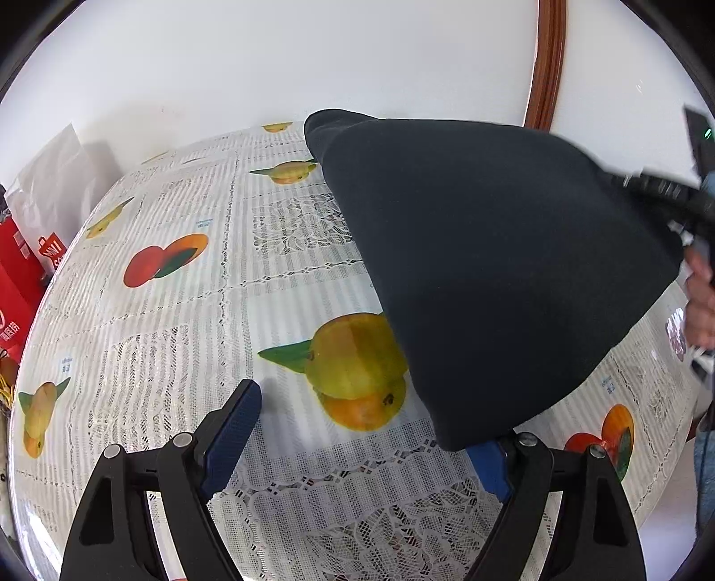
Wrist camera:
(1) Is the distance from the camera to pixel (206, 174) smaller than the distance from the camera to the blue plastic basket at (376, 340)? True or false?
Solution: There isn't a blue plastic basket in this view.
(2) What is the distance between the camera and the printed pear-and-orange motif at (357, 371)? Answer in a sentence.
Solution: The printed pear-and-orange motif at (357, 371) appears at a camera distance of 12.3 centimeters.
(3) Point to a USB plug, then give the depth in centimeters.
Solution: I don't see a USB plug.
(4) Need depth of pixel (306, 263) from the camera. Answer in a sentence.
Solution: Pixel (306, 263) sits 17.0 centimeters from the camera.
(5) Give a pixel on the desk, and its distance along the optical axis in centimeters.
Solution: (187, 313), 14.3 centimeters
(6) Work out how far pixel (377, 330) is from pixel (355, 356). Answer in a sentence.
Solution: Measured point to point, pixel (377, 330) and pixel (355, 356) are 2.0 centimeters apart.
